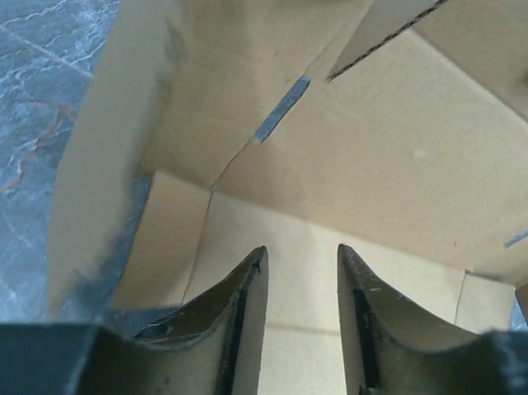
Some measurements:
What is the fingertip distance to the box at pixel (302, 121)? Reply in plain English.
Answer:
Straight-line range from the fingertips to the box at pixel (302, 121): 5.1 centimeters.
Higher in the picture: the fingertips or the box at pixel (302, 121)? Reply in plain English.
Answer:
The box at pixel (302, 121) is higher in the picture.
